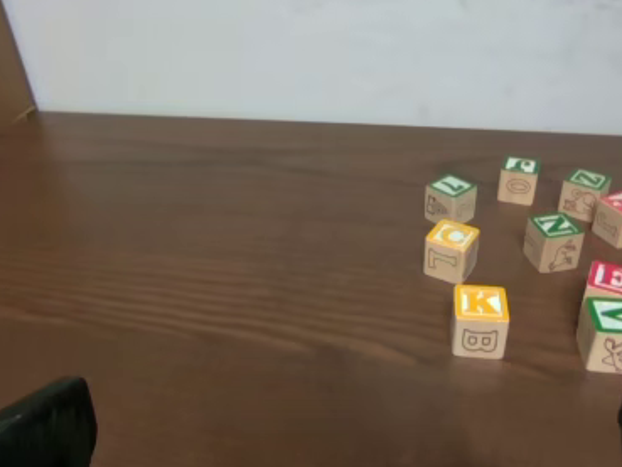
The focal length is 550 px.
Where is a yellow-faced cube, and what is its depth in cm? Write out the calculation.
Location: (481, 307)
Opposite edges: (478, 358), (482, 287)
Span in the image = √((482 − 478)² + (358 − 287)²) = 71 px
Physical span ≈ 4.1 cm
Depth = focal length × physical span ÷ span in the image = 550 × 4.1 ÷ 71 = 31.8 cm
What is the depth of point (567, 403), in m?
0.29
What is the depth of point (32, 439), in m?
0.08
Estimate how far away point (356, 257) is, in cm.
40.9
